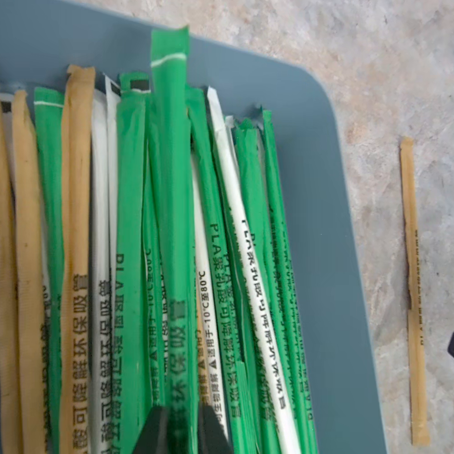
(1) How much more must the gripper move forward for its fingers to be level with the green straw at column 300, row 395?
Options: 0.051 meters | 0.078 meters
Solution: 0.051 meters
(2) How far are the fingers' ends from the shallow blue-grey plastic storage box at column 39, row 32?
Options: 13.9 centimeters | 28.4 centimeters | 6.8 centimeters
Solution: 13.9 centimeters
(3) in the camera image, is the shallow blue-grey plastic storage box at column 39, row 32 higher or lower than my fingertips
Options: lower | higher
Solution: higher
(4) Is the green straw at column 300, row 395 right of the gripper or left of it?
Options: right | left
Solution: right
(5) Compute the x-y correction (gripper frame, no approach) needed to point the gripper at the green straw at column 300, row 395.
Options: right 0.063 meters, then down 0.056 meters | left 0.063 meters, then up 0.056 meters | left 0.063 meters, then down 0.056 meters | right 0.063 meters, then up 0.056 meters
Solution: right 0.063 meters, then down 0.056 meters
